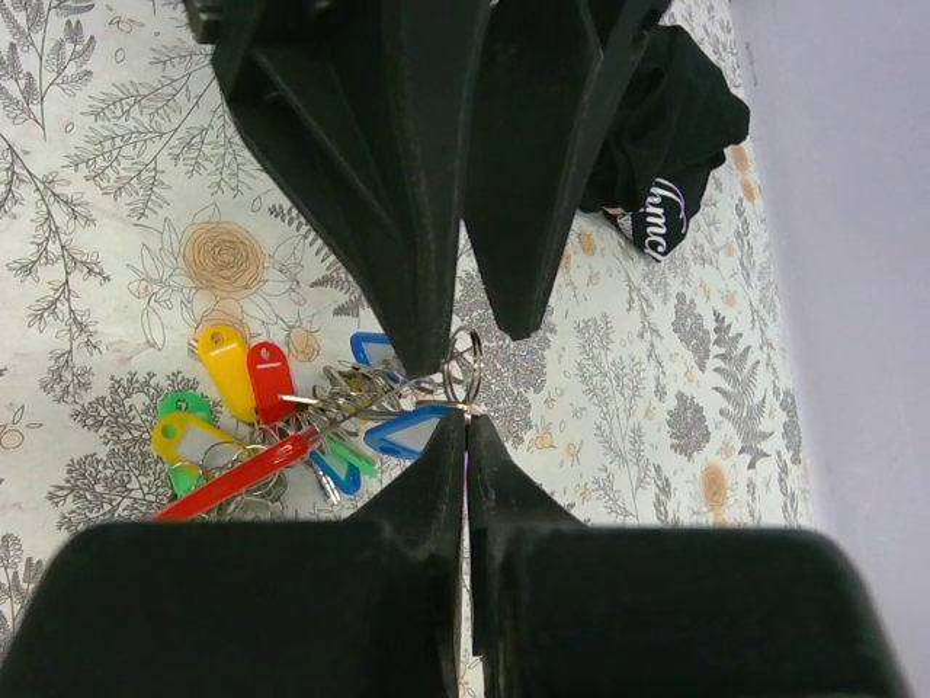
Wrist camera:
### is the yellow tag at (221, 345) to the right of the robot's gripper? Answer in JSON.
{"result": false}

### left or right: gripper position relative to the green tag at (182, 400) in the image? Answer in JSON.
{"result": "right"}

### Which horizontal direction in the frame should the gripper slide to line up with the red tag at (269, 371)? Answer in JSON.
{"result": "left"}

